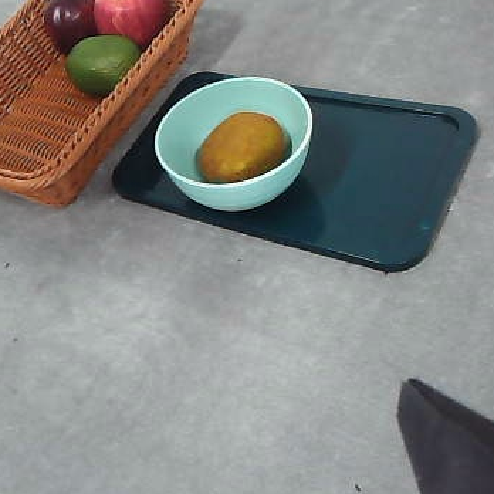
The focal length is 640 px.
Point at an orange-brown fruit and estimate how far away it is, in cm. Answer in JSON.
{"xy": [242, 148], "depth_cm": 48.2}
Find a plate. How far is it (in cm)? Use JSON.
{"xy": [379, 180], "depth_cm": 48.8}
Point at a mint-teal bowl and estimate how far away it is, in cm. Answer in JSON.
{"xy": [271, 188], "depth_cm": 44.9}
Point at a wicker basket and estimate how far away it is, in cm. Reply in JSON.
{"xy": [4, 124], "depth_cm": 64.4}
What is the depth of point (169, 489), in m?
0.389
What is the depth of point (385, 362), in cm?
40.3
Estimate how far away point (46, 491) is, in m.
0.408
